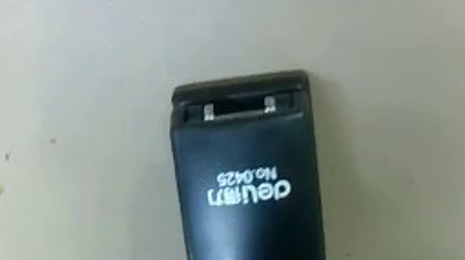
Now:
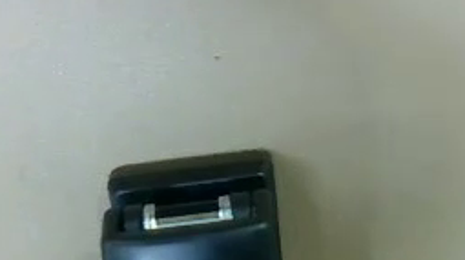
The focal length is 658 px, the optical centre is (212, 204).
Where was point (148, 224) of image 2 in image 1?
[208, 117]
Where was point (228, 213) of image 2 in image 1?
[273, 108]
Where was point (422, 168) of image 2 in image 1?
[433, 88]
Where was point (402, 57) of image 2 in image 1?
out of view
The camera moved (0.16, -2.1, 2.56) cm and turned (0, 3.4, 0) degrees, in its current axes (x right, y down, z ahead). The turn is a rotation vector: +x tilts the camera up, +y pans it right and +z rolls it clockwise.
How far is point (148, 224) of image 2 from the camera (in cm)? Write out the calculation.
In image 1: (208, 117)
Lens distortion: small
Without the rotation = (208, 117) rotated by (0, -3.4, 0) degrees = (169, 117)
Disparity in y = 117 - 224 = -107 px
Pixels from centre = 117 - 204 = -87 px
Depth = (focal length * move down - pixels from centre * move ahead) / disparity = (658 * (-2.1) - (-87) * 2.56) / (-107) = (-1381.8 - (-222.72)) / (-107) = -1159.08 / (-107) = 10.8 cm
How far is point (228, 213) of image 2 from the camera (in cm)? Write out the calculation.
In image 1: (273, 108)
Lens distortion: small
Without the rotation = (273, 108) rotated by (0, -3.4, 0) degrees = (234, 108)
Disparity in y = 108 - 213 = -105 px
Pixels from centre = 108 - 204 = -96 px
Depth = (focal length * move down - pixels from centre * move ahead) / disparity = (658 * (-2.1) - (-96) * 2.56) / (-105) = (-1381.8 - (-245.76)) / (-105) = -1136.04 / (-105) = 10.8 cm
